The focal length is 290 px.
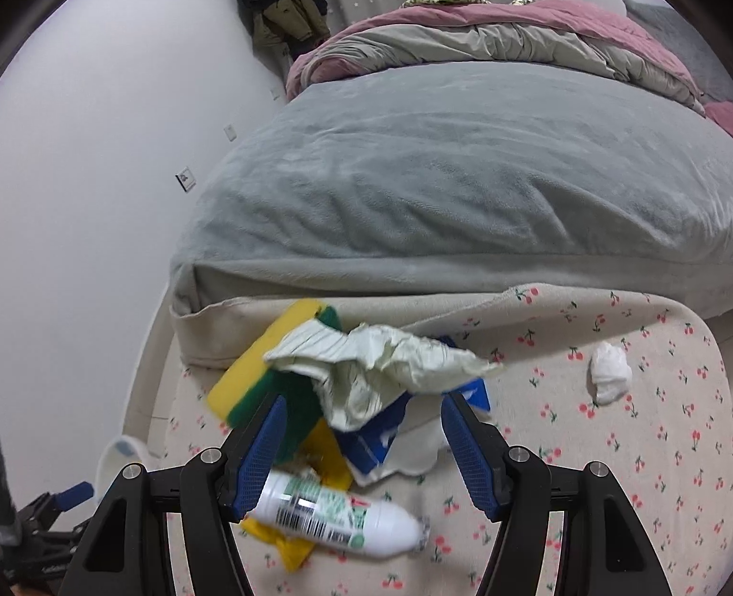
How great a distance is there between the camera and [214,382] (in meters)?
0.25

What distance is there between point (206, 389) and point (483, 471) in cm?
27.1

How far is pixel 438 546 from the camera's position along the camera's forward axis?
136 mm

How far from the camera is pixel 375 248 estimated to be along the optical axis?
0.620 feet

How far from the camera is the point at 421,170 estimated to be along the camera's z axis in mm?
185

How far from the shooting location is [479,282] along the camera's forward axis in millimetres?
186

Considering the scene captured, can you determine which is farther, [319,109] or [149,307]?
[149,307]

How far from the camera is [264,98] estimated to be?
64.94 inches

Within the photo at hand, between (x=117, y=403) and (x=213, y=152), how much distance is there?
1.12 metres

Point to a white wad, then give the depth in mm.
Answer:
(608, 373), 152 mm

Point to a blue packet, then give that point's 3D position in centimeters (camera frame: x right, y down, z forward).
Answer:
(377,435), at (0.7, 8.2, 16.2)

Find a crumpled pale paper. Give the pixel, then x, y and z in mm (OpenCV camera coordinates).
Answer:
[377, 363], at (5, 29, 129)

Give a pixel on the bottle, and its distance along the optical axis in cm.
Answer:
(334, 516), 12.8 cm

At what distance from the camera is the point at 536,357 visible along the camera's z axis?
19.6 cm

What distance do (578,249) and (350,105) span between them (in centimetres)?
31.2

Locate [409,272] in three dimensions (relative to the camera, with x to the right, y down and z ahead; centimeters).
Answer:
(2.7, -1.7, 18.8)

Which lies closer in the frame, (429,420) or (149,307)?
(429,420)

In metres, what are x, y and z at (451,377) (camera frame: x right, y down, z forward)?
(0.037, 0.035, 0.122)

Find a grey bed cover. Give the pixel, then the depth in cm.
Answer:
(458, 176), 17.8 cm

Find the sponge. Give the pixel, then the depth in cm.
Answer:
[253,373], 13.3 cm

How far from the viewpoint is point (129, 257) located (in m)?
0.68

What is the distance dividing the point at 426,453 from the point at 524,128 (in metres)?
0.30

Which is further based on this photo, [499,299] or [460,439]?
[499,299]
